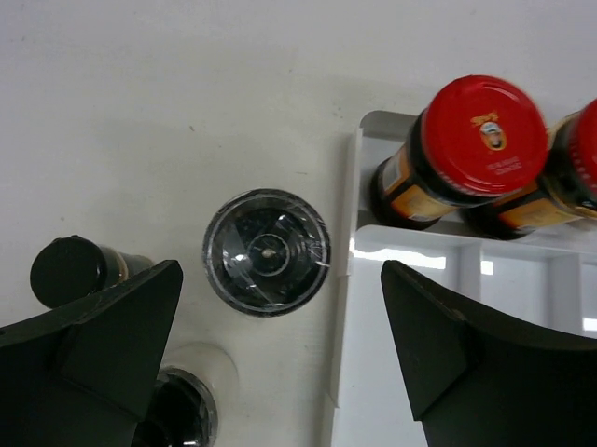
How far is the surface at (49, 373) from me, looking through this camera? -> 7.1 cm
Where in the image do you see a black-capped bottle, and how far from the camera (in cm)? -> (67, 268), 19.7 cm
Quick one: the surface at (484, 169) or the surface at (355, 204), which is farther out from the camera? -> The surface at (355, 204)
